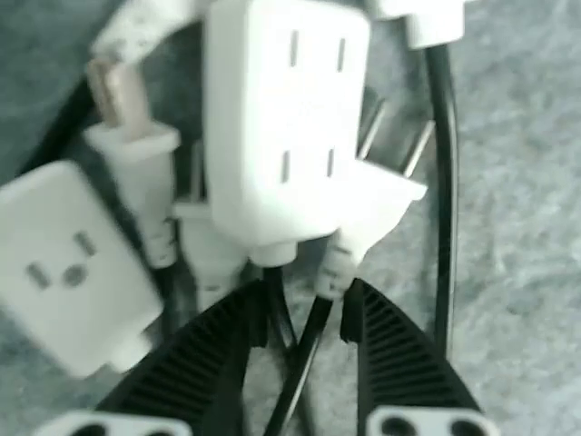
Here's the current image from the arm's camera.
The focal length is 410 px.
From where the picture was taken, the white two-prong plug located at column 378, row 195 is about 10.5 centimetres away.
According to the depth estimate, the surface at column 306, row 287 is 12.3 centimetres from the camera.
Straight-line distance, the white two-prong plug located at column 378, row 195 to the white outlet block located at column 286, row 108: 3.6 centimetres.
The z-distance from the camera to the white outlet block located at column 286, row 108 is 8.2 centimetres.
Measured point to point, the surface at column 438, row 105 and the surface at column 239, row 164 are 5.3 centimetres apart.
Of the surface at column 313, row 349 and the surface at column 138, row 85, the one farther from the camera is the surface at column 313, row 349.
